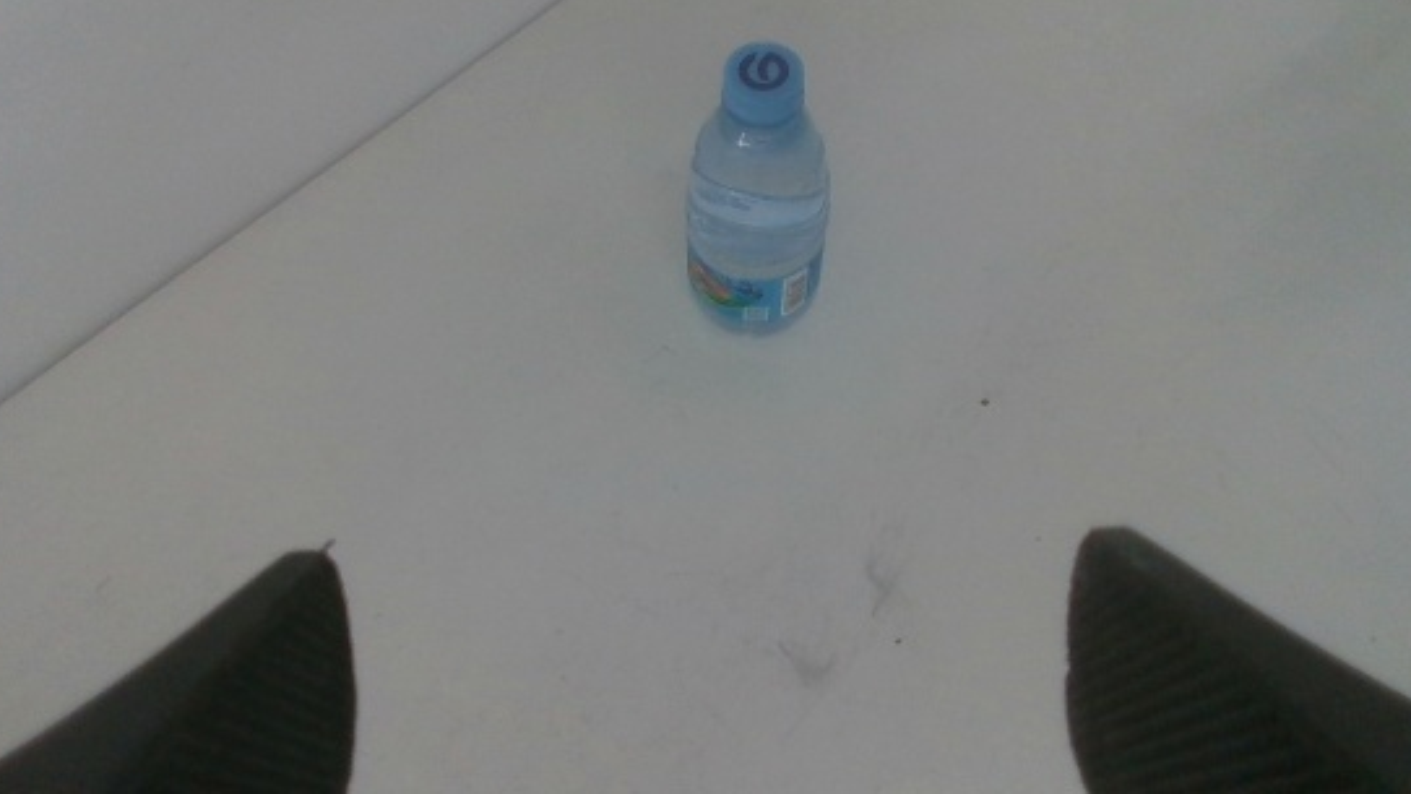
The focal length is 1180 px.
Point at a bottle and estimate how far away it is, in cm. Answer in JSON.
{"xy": [758, 193], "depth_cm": 48.7}
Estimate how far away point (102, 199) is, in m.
0.557
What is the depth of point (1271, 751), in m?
0.084
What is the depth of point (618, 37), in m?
0.700
